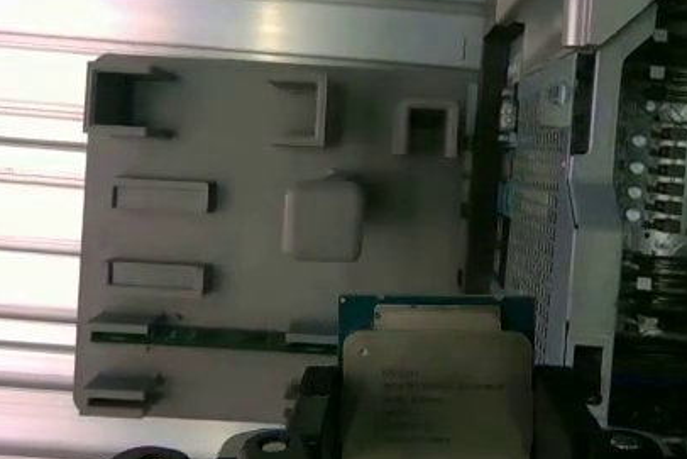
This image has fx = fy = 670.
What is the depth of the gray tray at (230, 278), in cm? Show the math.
Physical size ≈ 21.8 cm
Edges: (84, 233), (464, 251)
Size in pixels = sqrt((464 - 84)^2 + (251 - 233)^2) = 380 px
Distance = focal length * physical size / size in pixels = 670 * 21.8 / 380 = 38.4 cm
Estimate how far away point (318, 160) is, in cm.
38.6
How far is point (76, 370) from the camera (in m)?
0.38
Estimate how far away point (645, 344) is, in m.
0.38
